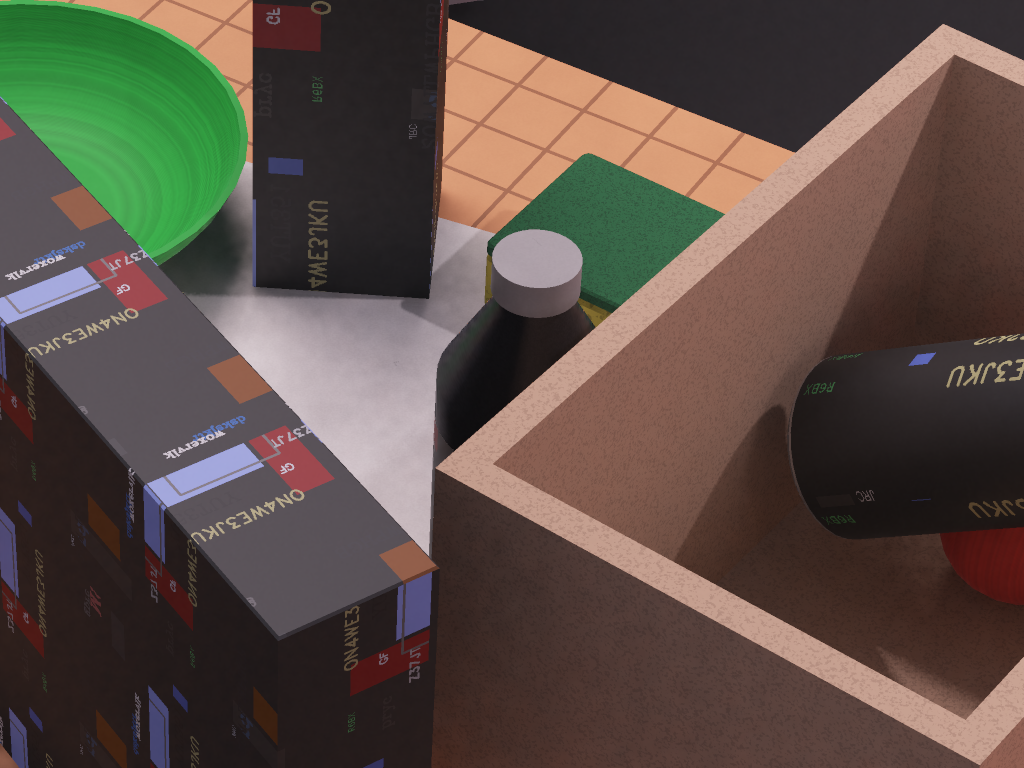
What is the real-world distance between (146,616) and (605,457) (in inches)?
7.14

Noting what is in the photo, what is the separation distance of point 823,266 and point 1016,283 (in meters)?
0.094

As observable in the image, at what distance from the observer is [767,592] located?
4.755 ft

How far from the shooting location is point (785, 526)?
1.475 metres

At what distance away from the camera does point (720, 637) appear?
120.5 cm

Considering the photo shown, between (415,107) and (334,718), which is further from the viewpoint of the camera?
(415,107)

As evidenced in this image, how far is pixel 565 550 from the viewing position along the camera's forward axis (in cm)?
122.9

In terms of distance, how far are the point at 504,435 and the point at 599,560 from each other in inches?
2.41

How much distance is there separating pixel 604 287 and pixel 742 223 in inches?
7.43

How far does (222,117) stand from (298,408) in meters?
0.144

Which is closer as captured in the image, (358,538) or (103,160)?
(358,538)

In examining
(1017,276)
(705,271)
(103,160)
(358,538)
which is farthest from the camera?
(103,160)

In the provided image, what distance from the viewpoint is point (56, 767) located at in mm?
1340

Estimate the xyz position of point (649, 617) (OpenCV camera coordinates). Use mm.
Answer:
(42, 72, 1221)

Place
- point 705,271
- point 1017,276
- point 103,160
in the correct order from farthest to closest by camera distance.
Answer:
1. point 103,160
2. point 1017,276
3. point 705,271

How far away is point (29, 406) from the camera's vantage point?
1237 millimetres

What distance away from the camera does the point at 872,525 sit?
1.393 m

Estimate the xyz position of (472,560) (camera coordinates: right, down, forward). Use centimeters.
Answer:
(-1.2, 5.6, 126.1)

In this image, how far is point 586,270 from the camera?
153.3 cm

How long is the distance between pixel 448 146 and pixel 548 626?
424 millimetres

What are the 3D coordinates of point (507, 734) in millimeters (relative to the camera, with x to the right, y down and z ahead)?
(-1, 114, 1300)

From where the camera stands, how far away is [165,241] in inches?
61.58
